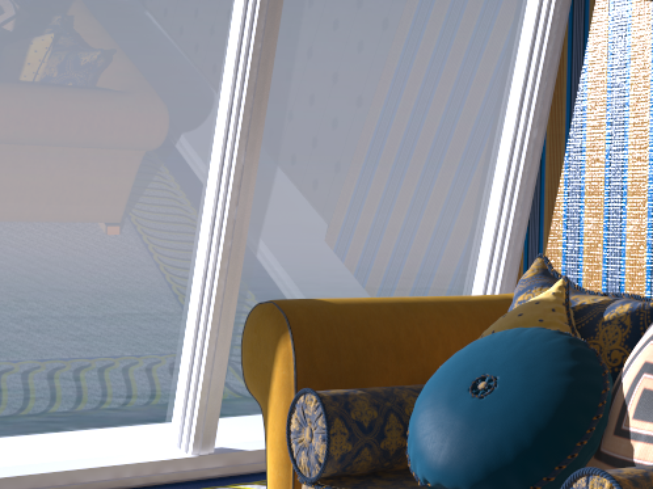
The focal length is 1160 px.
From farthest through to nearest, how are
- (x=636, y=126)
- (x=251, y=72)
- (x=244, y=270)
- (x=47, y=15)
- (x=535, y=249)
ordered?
(x=244, y=270), (x=47, y=15), (x=535, y=249), (x=636, y=126), (x=251, y=72)

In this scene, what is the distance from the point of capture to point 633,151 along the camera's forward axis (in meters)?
4.71

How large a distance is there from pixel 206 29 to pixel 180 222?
4.56m

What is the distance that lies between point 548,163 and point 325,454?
2.80 m

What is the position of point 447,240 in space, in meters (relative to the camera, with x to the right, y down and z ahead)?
(3.13, -0.10, 29.95)

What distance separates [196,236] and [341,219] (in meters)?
3.71

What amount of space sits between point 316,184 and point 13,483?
2461 cm

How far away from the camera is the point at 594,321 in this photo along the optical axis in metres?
2.73

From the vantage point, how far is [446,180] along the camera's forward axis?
29779mm

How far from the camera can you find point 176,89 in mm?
27346

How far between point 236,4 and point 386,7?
19.2m

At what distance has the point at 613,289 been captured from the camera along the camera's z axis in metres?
4.81

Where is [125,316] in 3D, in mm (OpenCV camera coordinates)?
(-4542, 1623, 27328)

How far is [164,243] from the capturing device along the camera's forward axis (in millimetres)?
27471

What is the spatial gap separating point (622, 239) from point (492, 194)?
9118mm

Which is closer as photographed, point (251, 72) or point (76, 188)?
point (251, 72)

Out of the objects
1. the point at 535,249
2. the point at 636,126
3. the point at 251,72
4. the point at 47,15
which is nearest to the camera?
the point at 251,72

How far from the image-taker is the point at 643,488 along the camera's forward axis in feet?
6.19

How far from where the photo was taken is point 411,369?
304 cm

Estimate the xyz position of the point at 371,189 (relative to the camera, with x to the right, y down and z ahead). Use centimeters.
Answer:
(114, -139, 2932)

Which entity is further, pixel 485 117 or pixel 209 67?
pixel 485 117

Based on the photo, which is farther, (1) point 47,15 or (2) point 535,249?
(1) point 47,15

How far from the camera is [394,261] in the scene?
2963 centimetres
